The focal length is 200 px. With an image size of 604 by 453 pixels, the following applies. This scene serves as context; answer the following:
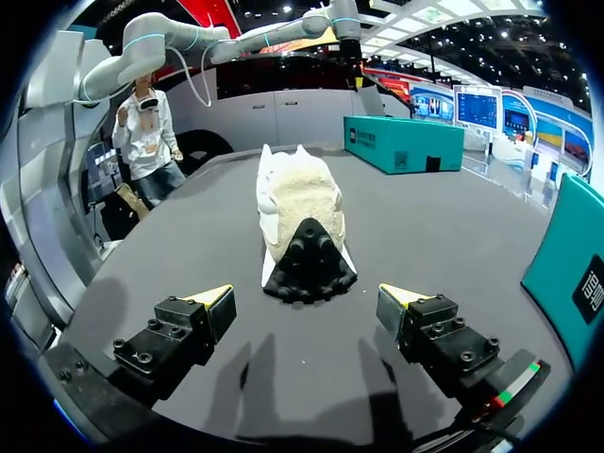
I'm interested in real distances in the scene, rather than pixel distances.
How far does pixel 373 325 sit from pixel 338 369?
4.9 centimetres

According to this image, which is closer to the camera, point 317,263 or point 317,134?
point 317,263

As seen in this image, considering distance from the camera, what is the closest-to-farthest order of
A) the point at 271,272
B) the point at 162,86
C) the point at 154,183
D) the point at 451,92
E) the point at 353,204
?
the point at 271,272, the point at 353,204, the point at 154,183, the point at 162,86, the point at 451,92

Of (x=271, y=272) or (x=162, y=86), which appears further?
(x=162, y=86)

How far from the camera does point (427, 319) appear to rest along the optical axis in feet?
0.207

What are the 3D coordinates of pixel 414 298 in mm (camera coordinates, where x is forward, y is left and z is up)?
(81, -53, -40)

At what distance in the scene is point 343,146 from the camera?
85.3cm

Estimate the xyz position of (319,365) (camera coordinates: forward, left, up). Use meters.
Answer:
(0.117, -0.010, -0.108)

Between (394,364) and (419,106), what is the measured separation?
6.081 m

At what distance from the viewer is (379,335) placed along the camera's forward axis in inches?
5.22

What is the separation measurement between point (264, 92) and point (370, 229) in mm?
2571

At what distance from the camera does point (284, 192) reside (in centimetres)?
14.7

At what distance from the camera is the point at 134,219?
1.300 m

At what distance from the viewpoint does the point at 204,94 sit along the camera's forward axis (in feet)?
6.815

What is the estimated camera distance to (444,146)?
0.448 metres

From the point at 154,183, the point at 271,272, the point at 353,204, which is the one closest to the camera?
the point at 271,272

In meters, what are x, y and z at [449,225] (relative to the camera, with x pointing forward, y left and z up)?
(0.254, -0.224, -0.012)

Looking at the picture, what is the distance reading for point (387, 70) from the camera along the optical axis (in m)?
3.951

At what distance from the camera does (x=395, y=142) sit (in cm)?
43.2

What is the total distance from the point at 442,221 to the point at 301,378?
292 millimetres

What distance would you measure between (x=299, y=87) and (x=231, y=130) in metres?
1.064

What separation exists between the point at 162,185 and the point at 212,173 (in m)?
0.955

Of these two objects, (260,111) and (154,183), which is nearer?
(154,183)
